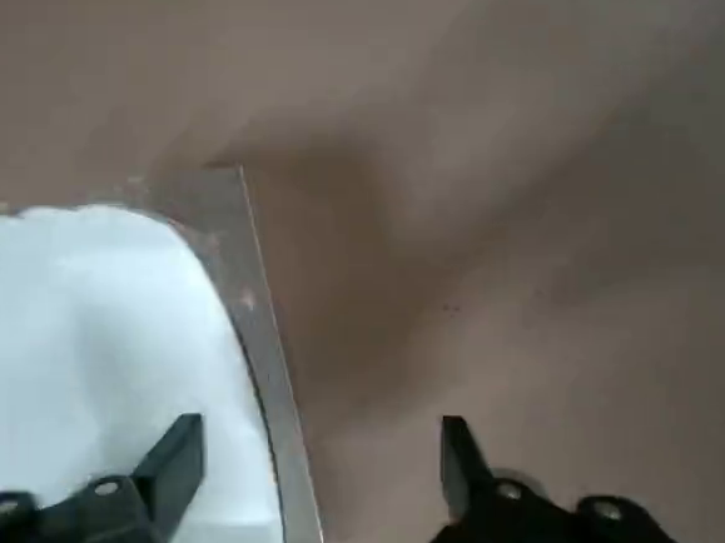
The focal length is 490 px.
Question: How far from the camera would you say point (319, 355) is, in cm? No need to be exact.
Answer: Its depth is about 26 cm.

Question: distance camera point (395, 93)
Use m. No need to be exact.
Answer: 0.22 m from the camera.

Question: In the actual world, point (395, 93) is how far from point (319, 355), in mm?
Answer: Roughly 137 mm.

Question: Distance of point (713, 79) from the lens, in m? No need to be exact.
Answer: It's 0.19 m away.

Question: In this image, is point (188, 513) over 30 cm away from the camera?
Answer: nope

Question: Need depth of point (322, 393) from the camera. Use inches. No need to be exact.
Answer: 10 in, roughly.

